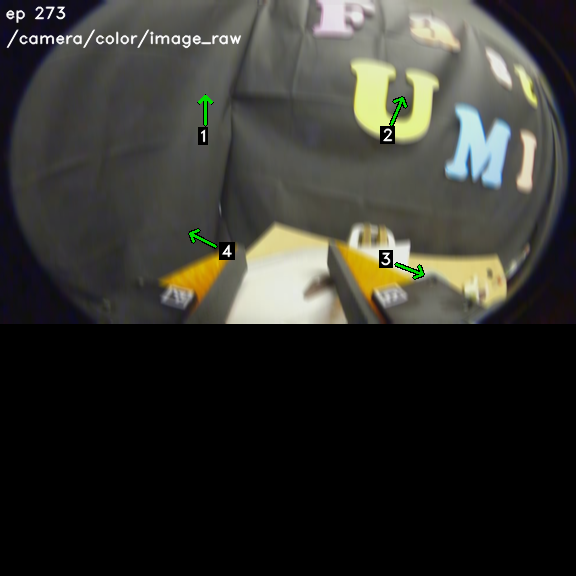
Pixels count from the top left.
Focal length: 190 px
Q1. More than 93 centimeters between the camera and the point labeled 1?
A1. No.

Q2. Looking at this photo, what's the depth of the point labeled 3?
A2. As far as I can tell, the point labeled 3 is 39.7 centimeters from the camera.

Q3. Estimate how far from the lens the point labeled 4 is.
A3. The point labeled 4 appears at a camera distance of 77.9 centimeters.

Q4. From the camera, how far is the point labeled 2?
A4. The z-distance from the camera to the point labeled 2 is 55.6 centimeters.

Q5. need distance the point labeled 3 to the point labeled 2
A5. In the real scene, the point labeled 3 and the point labeled 2 are separated by 71.5 centimeters, point to point.

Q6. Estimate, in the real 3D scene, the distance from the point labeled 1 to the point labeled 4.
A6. The actual distance between the point labeled 1 and the point labeled 4 is close to 75.0 centimeters.

